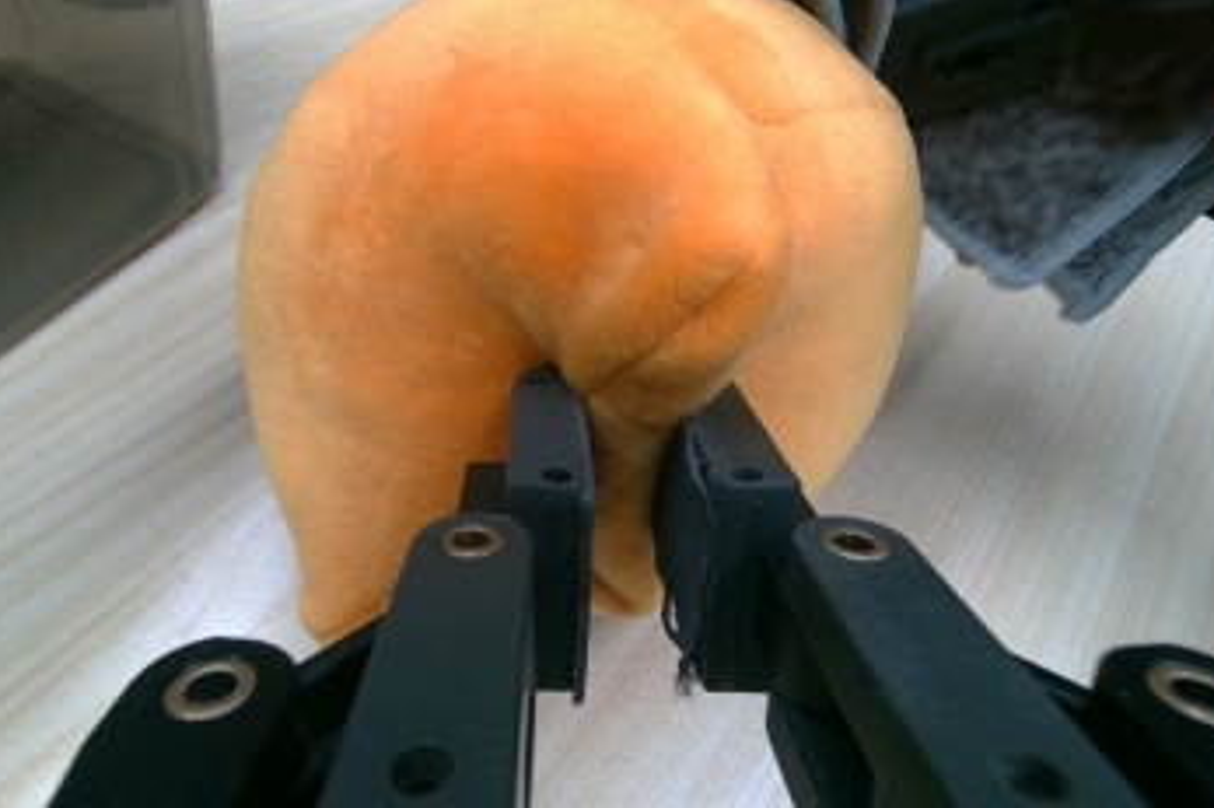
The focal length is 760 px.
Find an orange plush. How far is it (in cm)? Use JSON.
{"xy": [565, 232], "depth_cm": 8.9}
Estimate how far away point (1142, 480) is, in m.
0.222
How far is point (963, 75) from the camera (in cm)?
14.3
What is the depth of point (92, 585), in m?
0.158
